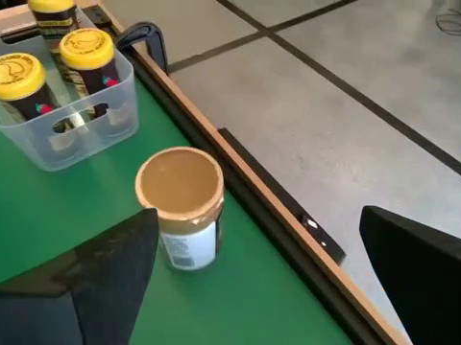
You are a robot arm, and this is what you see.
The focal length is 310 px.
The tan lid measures 0.06 meters across.
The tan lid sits 0.19 meters from the camera.
